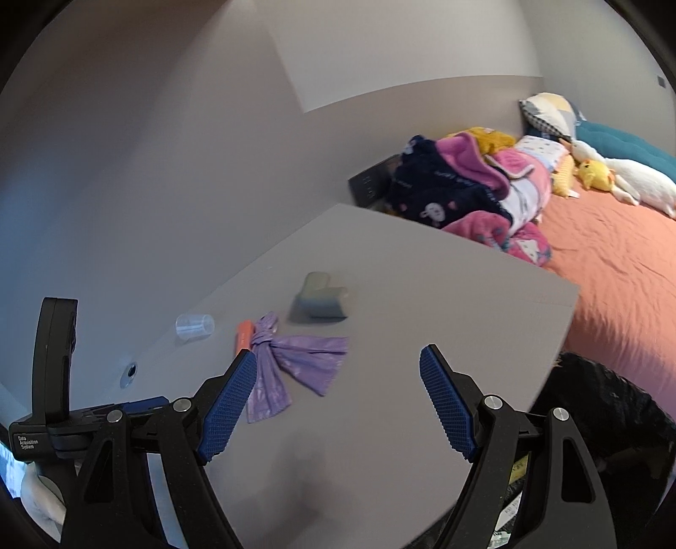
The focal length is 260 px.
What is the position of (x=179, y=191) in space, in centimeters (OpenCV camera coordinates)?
(-27.1, -15.5, 35.3)

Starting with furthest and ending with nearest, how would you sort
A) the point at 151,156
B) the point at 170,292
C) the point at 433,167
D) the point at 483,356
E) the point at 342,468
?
the point at 433,167 > the point at 170,292 > the point at 151,156 > the point at 483,356 > the point at 342,468

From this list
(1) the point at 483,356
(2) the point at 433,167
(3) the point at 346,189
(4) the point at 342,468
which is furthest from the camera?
(3) the point at 346,189

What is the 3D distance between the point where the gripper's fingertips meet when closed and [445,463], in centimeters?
13.8

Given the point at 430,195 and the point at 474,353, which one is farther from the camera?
the point at 430,195

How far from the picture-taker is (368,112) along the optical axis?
498 millimetres

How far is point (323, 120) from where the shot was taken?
1.483ft

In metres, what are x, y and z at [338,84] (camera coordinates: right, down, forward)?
(-0.005, -0.425, 0.429)

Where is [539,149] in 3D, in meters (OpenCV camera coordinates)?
(0.985, -0.667, 0.863)

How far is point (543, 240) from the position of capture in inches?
20.25

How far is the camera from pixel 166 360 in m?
0.361

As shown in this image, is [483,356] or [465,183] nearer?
[483,356]

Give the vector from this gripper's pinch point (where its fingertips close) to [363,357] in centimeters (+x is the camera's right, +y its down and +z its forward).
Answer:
(2.3, 4.0, 13.2)

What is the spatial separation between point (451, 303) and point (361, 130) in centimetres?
44.8

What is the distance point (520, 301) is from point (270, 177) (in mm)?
450

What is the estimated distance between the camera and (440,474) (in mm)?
152

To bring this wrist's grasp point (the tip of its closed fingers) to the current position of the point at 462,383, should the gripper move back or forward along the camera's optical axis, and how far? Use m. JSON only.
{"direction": "back", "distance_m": 0.048}

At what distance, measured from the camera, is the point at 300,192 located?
1.628 feet

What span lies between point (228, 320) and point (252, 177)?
25.8 cm

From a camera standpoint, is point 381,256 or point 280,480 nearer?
point 280,480

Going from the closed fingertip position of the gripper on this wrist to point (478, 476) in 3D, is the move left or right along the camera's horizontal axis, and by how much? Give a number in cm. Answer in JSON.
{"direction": "right", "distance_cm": 3.2}

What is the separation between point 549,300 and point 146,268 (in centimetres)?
59.9

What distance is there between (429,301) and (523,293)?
116 mm

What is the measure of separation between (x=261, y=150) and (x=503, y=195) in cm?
48.5

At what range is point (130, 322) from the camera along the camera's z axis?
0.370m

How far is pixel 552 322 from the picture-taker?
20.2 centimetres

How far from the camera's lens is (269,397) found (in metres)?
0.251
